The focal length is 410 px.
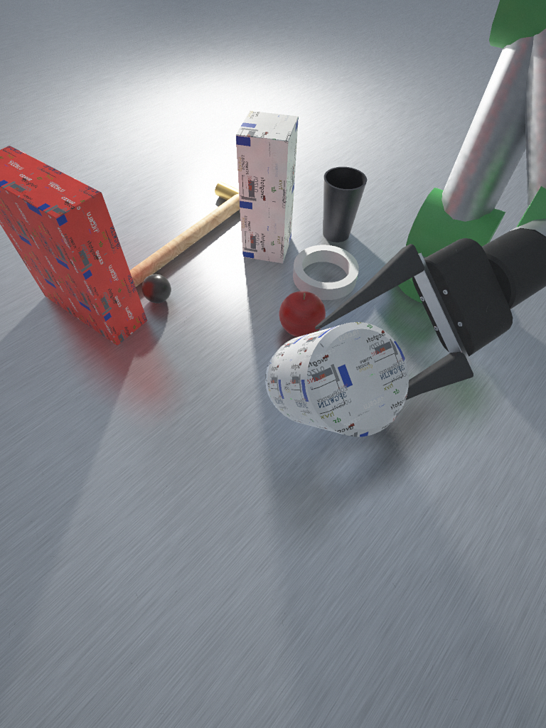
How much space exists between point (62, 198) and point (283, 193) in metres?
0.29

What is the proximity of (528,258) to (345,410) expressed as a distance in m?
0.26

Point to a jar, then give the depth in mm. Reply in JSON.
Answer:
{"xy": [340, 379], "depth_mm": 294}

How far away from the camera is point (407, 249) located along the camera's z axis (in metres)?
0.38

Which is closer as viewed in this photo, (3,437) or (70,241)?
(70,241)

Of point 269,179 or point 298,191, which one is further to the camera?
point 298,191

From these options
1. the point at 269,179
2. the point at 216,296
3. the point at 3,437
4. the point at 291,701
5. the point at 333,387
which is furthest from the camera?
the point at 216,296

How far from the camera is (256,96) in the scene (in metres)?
1.05

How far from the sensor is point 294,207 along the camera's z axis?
2.523ft

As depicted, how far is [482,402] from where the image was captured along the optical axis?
1.728 feet

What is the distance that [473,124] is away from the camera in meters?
0.49

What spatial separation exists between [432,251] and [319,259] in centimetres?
18.2

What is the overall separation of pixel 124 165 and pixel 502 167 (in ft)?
2.34

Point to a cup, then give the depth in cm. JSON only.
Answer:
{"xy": [341, 201], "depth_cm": 63.9}

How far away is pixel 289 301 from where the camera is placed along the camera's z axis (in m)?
0.55

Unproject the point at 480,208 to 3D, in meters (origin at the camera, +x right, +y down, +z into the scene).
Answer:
(0.267, -0.199, 0.520)

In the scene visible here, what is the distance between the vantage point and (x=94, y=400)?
52.1 cm

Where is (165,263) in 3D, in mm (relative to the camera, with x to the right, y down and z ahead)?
(-175, -163, 658)

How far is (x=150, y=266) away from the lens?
2.092 ft
